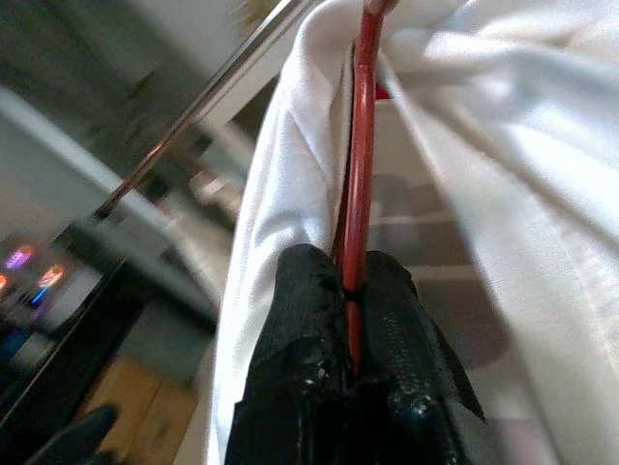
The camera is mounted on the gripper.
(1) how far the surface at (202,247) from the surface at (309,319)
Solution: roughly 80.5 cm
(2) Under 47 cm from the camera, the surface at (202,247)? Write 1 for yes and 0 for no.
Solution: 0
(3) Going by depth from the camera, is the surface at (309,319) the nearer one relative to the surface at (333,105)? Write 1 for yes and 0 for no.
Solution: 1
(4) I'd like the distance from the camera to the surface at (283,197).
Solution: roughly 10.6 cm
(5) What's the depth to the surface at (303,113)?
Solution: roughly 10.9 cm
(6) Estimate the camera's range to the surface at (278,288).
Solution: roughly 7.6 cm
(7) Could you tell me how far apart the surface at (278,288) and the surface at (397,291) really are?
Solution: roughly 2.3 cm
